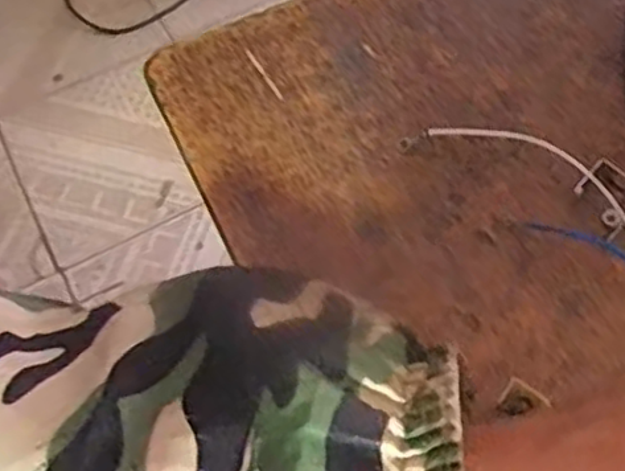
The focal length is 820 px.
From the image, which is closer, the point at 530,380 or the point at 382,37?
the point at 530,380

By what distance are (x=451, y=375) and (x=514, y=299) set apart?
0.275ft

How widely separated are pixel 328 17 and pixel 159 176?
0.887 meters

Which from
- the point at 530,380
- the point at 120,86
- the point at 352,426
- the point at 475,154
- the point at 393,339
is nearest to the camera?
the point at 352,426

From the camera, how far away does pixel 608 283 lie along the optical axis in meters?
0.306

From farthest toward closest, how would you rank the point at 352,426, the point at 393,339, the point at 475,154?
the point at 475,154 > the point at 393,339 > the point at 352,426

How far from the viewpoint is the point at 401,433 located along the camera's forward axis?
8.85 inches

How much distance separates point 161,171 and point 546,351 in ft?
3.194

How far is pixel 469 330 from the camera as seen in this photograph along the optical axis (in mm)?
303

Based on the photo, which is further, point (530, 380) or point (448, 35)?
point (448, 35)

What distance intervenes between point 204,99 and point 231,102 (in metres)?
0.011

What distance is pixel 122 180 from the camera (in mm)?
1214

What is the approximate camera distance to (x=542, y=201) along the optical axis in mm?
319

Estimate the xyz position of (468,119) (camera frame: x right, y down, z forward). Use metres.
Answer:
(0.065, -0.048, 0.334)

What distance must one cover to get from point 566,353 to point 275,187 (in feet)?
0.421

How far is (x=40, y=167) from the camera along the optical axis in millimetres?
1232

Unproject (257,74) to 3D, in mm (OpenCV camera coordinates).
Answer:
(-23, -68, 346)

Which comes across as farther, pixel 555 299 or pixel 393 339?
pixel 555 299

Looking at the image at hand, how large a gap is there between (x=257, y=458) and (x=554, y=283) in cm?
14.3

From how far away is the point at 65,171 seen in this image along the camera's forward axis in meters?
1.229

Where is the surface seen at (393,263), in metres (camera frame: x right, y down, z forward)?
(0.031, 0.011, 0.314)

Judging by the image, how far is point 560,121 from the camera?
337mm

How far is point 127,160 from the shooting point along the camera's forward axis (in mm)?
1237
